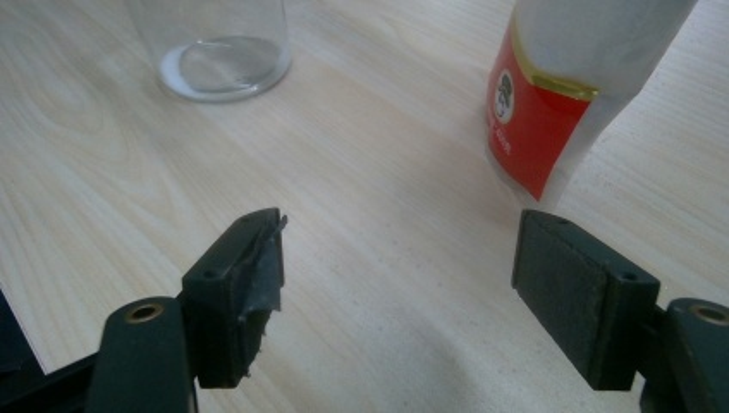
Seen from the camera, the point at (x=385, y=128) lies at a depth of 7.8 in.
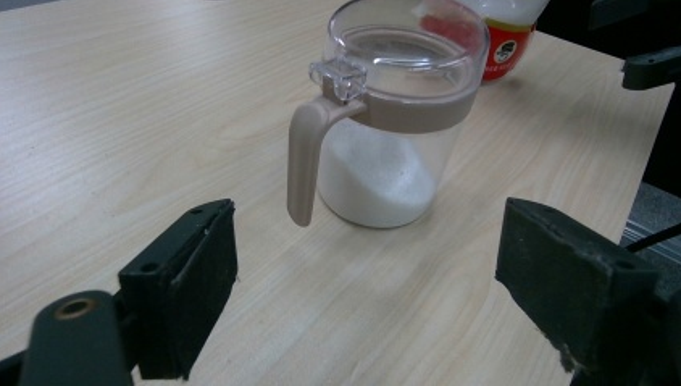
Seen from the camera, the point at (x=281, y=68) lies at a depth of 13.5 in.
